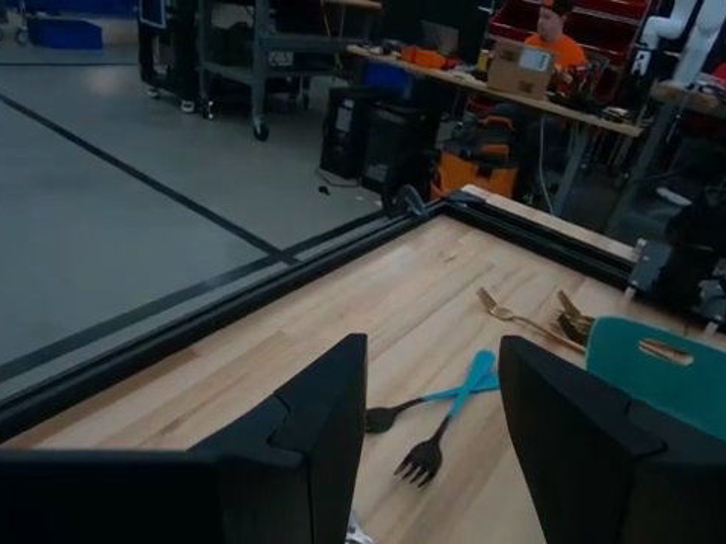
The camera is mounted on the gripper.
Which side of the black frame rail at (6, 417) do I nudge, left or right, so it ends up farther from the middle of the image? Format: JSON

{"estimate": "right"}

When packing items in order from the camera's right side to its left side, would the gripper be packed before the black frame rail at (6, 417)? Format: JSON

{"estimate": "yes"}

